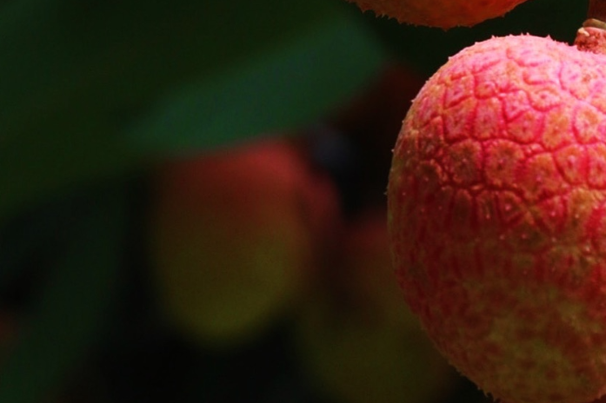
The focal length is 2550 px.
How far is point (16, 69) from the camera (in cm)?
41.5
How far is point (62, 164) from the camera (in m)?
0.422
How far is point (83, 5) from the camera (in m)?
0.409
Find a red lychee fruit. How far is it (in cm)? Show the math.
Pixel: (554, 213)
Edge pixels: (509, 400), (590, 54)
Size in pixels = √((590 − 509)² + (400 − 54)²) = 355 px
True size ≈ 3.2 cm
Distance = focal length × true size ÷ size in pixels = 2550 × 3.2 ÷ 355 = 23.0 cm
